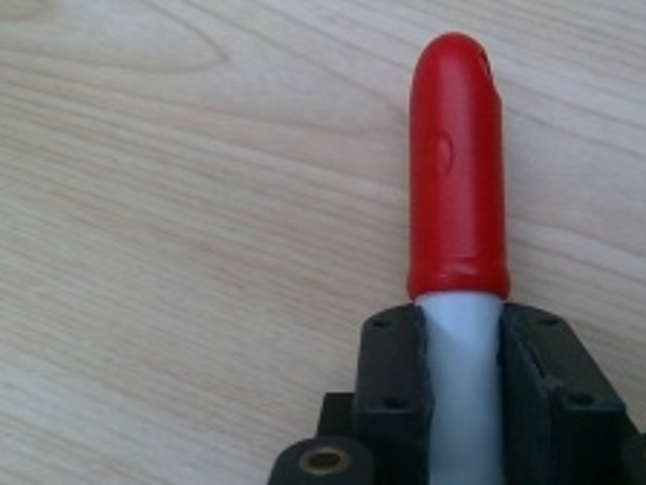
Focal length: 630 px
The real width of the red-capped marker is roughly 0.5in.
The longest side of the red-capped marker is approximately 1.6in.
